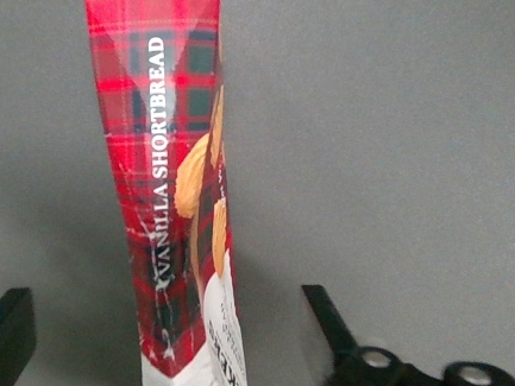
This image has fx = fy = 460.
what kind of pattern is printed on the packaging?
it has a tartan plaid pattern in red and dark green or blue.
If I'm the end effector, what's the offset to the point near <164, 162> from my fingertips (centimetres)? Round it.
0 cm right, 5 cm up, 2 cm back
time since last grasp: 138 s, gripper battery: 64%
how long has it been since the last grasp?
it's been 138 s since the last grasp.
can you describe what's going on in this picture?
a long, mostly red package labelled vanilla shortbread is on a plain grey surface, with its white end toward the bottom of the view. black gripper parts show at the lower left and lower right, on either side of the package.
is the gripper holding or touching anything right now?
no, it looks empty
